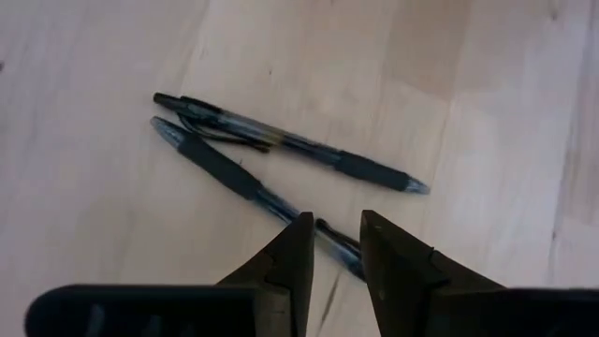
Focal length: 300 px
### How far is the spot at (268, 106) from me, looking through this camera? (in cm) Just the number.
15.2

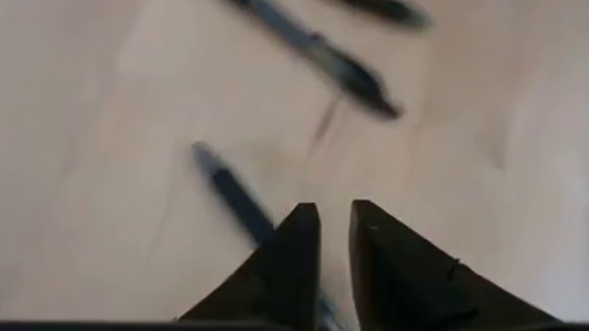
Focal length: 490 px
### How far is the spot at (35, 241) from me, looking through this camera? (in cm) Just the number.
18.5

